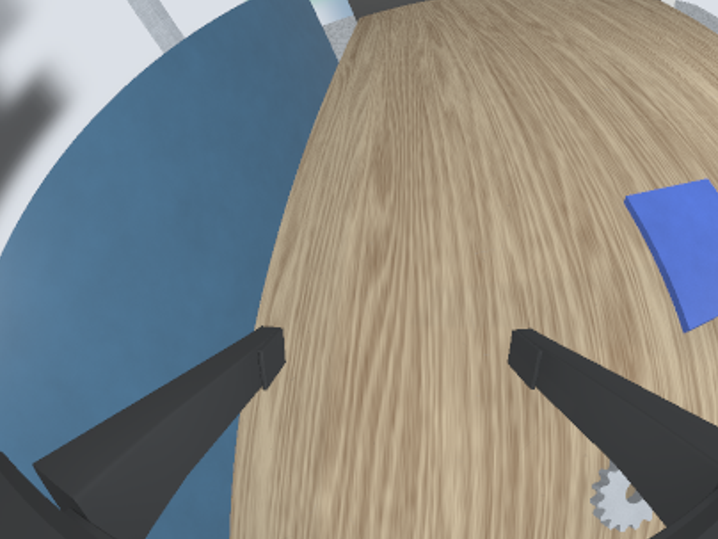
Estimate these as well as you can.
Find the distance between the point at (194,493) and the camera. I need it in cm. 22.2 centimetres
Given the point at (667,169) and the gear at pixel (612,497), return the one farther from the camera. the point at (667,169)
Which is further off, the tile at pixel (697,249) or the point at (219,475)? the point at (219,475)
